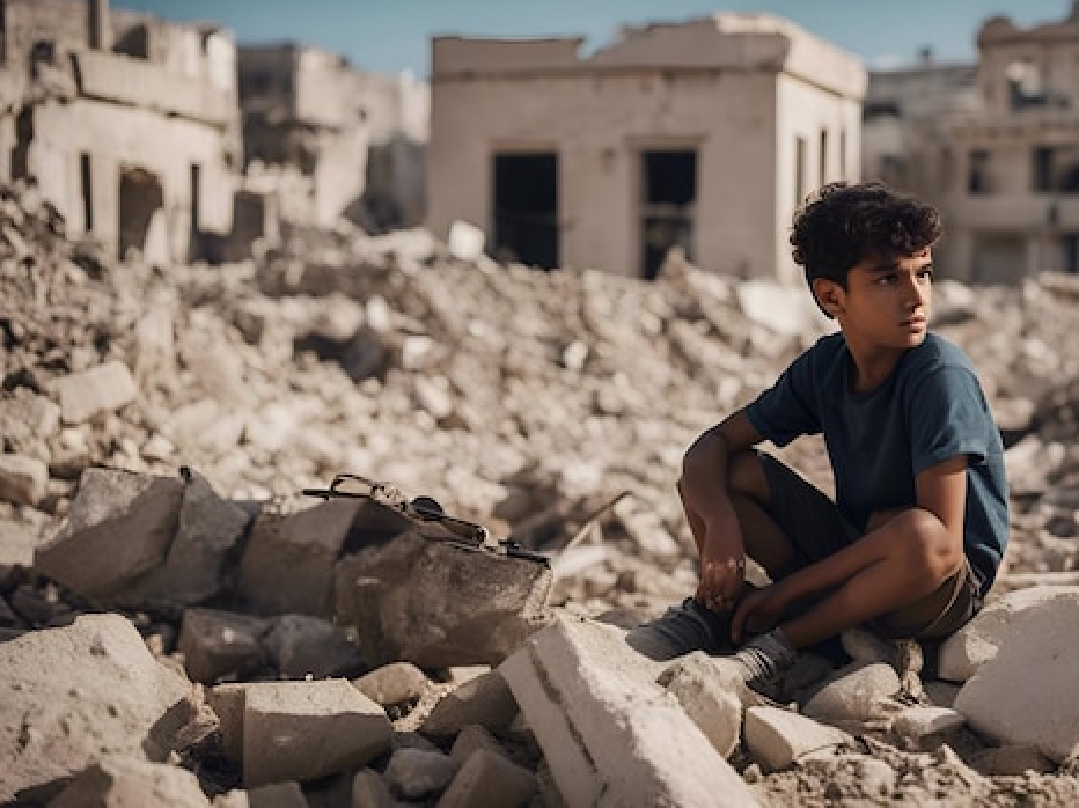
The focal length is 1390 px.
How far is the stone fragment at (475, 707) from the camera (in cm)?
307.4
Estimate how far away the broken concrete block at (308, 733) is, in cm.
282.4
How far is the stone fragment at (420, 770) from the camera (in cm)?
276.6
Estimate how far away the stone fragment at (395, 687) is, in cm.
347.9
